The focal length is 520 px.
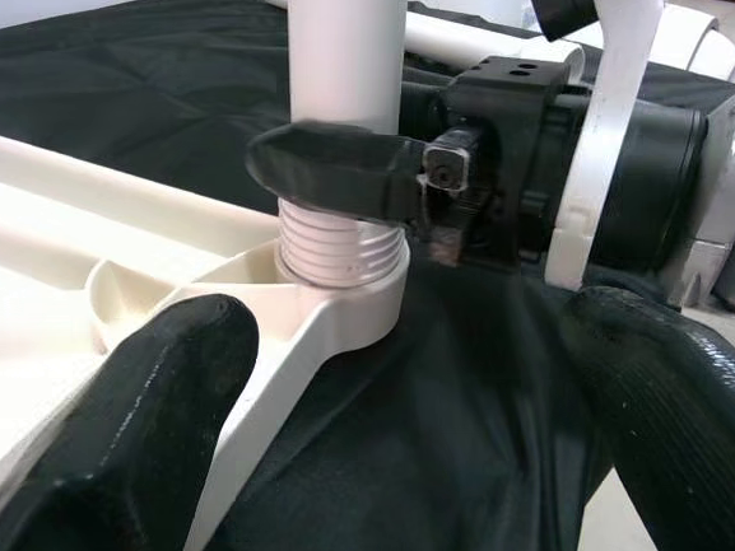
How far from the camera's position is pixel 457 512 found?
0.164 metres

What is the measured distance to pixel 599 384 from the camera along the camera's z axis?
0.086 m

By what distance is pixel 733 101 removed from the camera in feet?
0.397

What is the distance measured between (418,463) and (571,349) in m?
0.096

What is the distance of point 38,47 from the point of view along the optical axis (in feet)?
1.454

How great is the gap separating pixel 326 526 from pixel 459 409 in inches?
2.51

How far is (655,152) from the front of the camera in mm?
123

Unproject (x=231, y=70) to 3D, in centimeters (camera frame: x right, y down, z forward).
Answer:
(-11.2, -16.9, 42.1)

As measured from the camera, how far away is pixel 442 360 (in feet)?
0.684

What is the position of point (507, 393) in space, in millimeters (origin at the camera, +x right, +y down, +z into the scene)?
(53, 45, 198)

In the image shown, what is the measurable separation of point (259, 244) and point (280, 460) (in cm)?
8.5

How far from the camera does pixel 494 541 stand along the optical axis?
15.9 centimetres

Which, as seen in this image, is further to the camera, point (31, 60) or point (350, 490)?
point (31, 60)

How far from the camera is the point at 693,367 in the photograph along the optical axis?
67 mm

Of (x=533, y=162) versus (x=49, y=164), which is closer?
(x=533, y=162)

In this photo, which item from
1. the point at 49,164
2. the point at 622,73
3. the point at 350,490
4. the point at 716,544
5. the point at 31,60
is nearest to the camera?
the point at 716,544

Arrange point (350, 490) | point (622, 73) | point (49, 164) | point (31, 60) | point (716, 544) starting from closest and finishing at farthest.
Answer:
point (716, 544), point (622, 73), point (350, 490), point (49, 164), point (31, 60)

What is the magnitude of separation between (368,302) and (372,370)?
32 millimetres

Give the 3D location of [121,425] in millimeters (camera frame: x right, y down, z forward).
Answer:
(-29, 18, 60)

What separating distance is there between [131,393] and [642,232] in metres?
0.118

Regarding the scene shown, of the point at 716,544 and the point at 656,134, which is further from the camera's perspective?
the point at 656,134

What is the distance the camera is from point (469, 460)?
0.177 metres

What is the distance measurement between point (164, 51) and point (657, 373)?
0.485 meters
